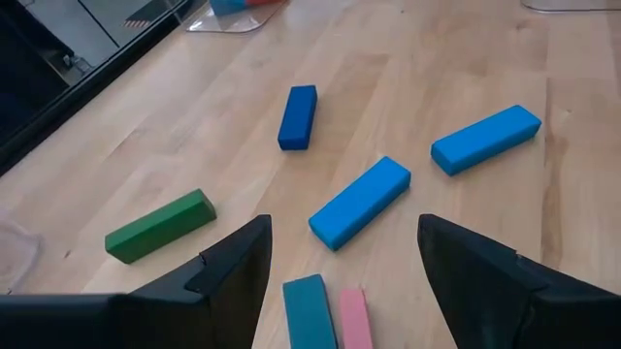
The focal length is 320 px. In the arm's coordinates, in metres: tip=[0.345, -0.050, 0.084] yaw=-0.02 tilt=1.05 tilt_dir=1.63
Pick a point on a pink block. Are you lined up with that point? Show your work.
Pink block: at (354, 316)
Going straight down, the gripper lands at: (351, 300)
Error right in the image ≈ 0.001 m
Error up in the image ≈ -0.008 m
Image right, in the arm's axes = (cos(yaw), sin(yaw)) = (cos(-0.02), sin(-0.02)) = (1.000, -0.020)
Image up, in the arm's axes = (-sin(yaw), cos(yaw)) = (0.020, 1.000)
Move = error right × image right + error up × image up = 0.001 × (1.000, -0.020) + (-0.008) × (0.020, 1.000) = (0.001, -0.008) m
New position = tip + move = (0.345, -0.050) + (0.001, -0.008) = (0.346, -0.058) m
Length of the move = √(0.001² + (-0.008)²) = 0.008 m
Lined up (within 0.02 m)? 0.008 < 0.02, so yes
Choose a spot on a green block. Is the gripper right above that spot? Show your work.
Green block: at (153, 231)
Going straight down, the gripper lands at: (351, 300)
Error right in the image ≈ -0.136 m
Error up in the image ≈ 0.058 m
Image right, in the arm's axes = (cos(yaw), sin(yaw)) = (cos(-0.02), sin(-0.02)) = (1.000, -0.020)
Image up, in the arm's axes = (-sin(yaw), cos(yaw)) = (0.020, 1.000)
Move = error right × image right + error up × image up = -0.136 × (1.000, -0.020) + 0.058 × (0.020, 1.000) = (-0.135, 0.061) m
New position = tip + move = (0.345, -0.050) + (-0.135, 0.061) = (0.210, 0.011) m
Length of the move = √((-0.135)² + 0.061²) = 0.148 m
Lined up (within 0.02 m)? 0.148 ≥ 0.02, so no
